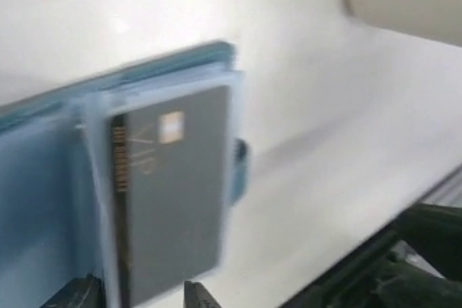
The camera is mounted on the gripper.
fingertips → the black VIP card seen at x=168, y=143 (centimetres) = 6
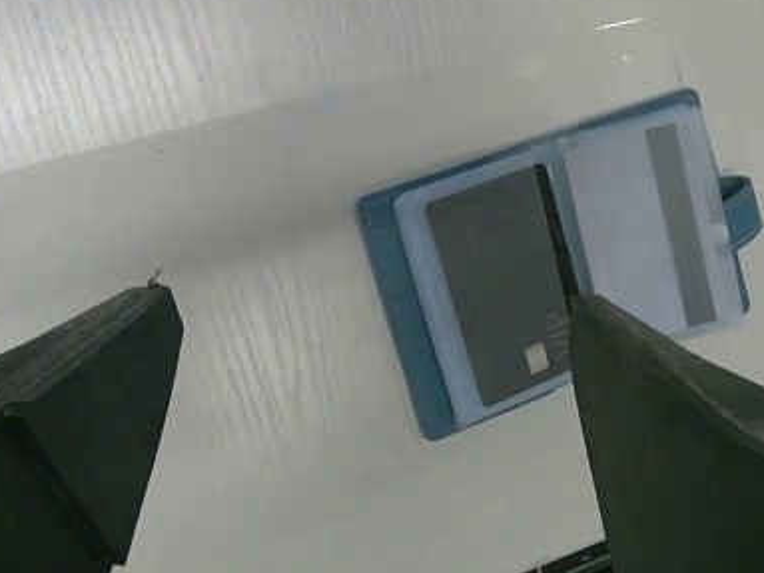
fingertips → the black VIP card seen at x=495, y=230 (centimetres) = 16
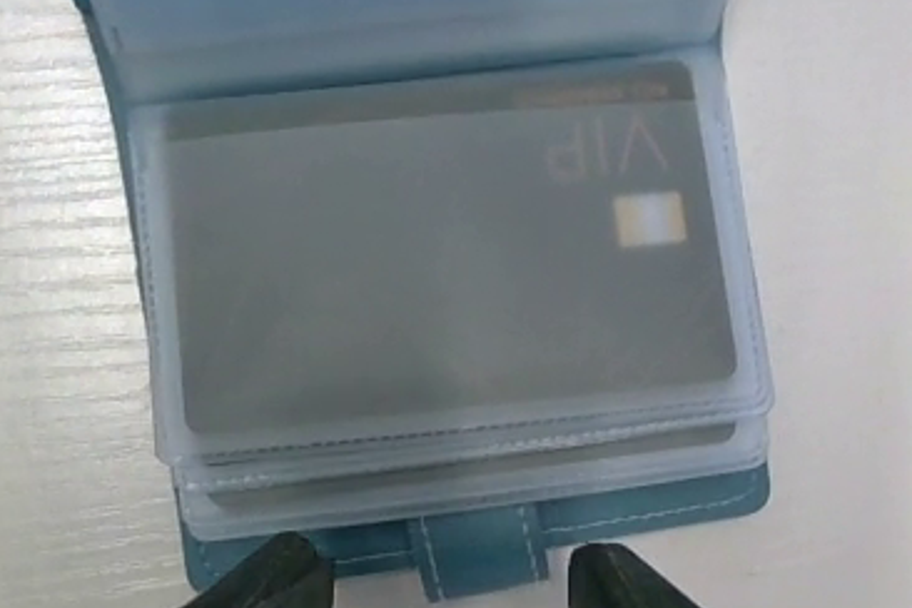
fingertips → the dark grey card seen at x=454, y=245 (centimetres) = 5
